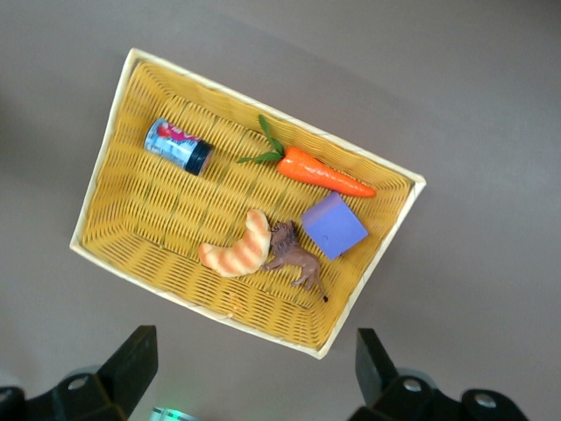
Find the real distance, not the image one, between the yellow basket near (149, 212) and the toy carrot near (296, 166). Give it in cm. 23.2 centimeters.
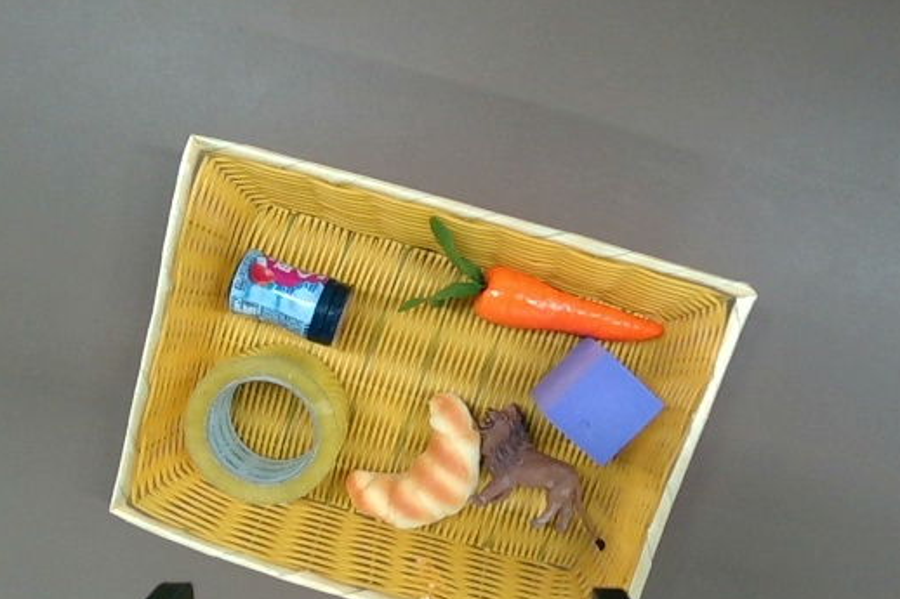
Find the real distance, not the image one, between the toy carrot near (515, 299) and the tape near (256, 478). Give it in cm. 22.9 centimeters.
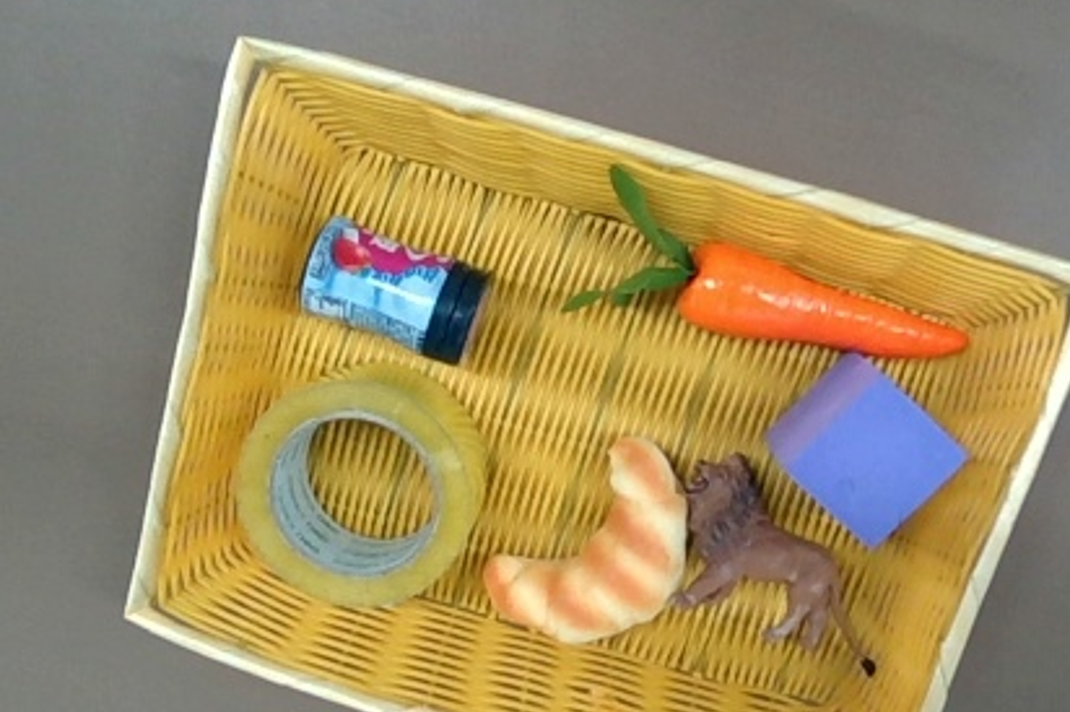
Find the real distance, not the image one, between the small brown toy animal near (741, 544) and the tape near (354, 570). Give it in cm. 18.7 centimeters.
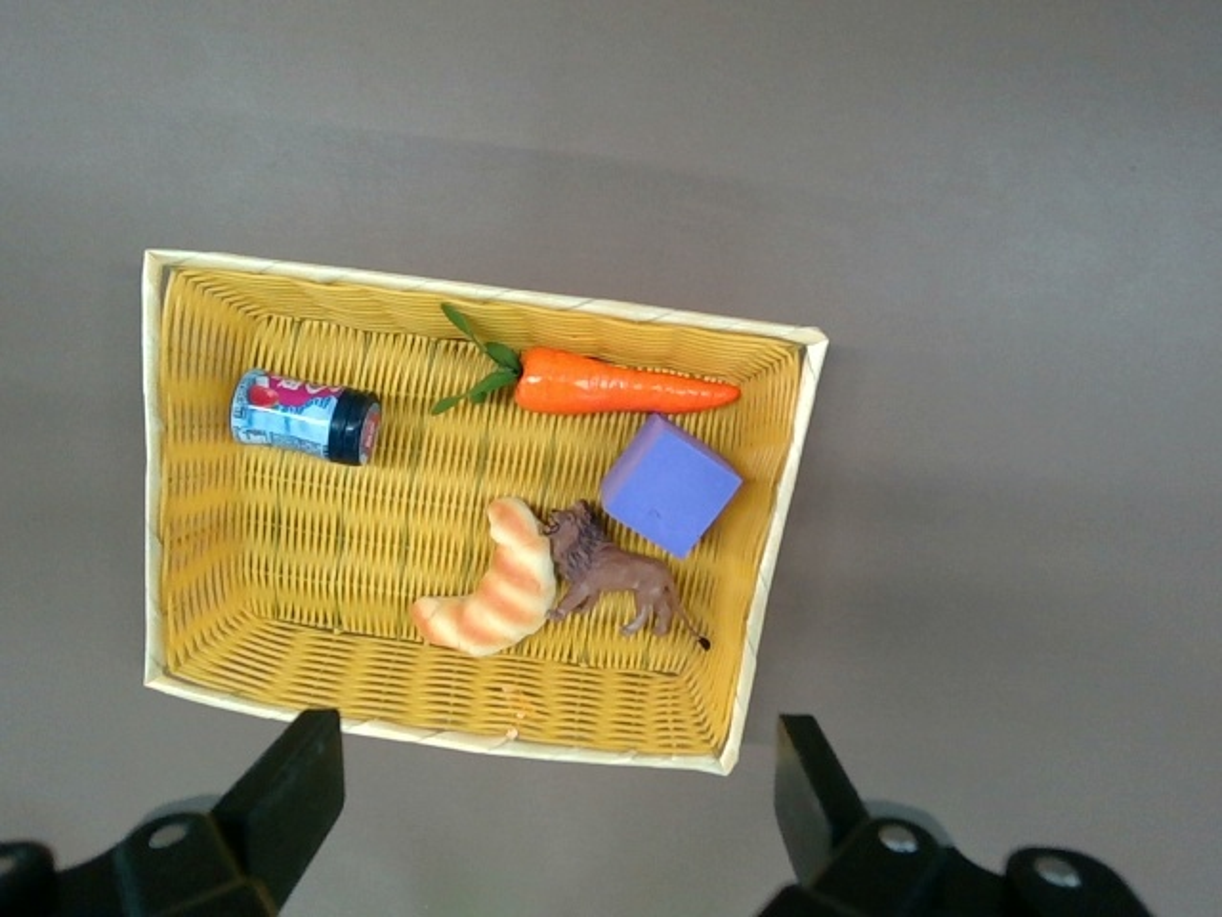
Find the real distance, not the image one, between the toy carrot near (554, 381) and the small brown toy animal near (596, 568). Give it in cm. 12.5 centimeters.
